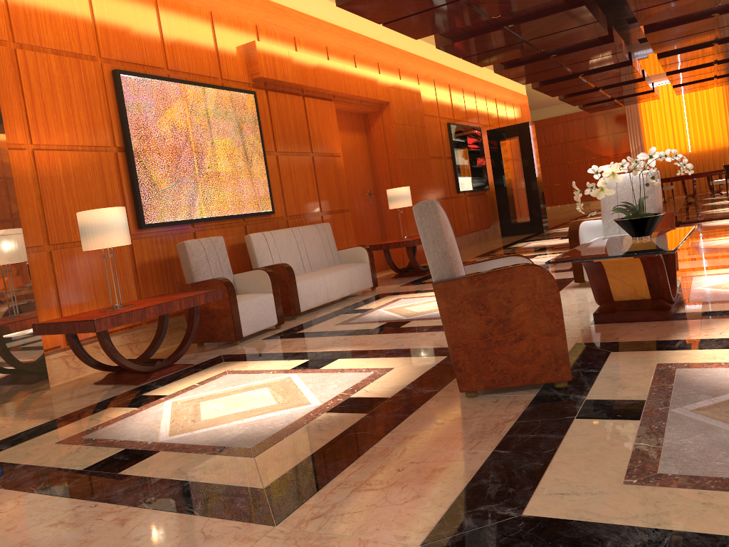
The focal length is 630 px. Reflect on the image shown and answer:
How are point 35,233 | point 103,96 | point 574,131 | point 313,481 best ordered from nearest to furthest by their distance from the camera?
point 313,481, point 35,233, point 103,96, point 574,131

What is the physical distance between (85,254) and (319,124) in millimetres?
4178

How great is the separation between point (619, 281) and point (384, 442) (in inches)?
89.6

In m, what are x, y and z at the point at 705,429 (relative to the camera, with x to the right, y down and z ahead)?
(1.21, 0.64, 2.23)

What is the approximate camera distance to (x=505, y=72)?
12130mm

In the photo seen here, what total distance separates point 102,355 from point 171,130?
225 cm

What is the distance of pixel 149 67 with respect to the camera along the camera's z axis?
241 inches

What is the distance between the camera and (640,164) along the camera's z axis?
4509 millimetres

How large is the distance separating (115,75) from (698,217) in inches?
410

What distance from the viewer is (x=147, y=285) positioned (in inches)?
228

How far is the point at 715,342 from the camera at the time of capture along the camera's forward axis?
3321 millimetres

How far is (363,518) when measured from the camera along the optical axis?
6.43 ft

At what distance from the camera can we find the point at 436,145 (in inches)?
483

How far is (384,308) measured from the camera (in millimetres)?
6331

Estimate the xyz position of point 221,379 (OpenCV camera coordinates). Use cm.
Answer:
(-96, 88, 422)

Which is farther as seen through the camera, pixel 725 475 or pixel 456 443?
pixel 456 443

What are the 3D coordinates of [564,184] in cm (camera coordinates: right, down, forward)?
(796, -252, 2507)

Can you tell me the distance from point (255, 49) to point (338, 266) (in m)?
2.72

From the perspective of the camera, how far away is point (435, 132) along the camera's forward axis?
12282 mm

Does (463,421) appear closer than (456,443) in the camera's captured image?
No

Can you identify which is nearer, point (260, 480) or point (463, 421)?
point (260, 480)

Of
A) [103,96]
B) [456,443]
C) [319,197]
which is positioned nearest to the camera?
[456,443]

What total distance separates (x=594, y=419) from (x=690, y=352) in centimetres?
104
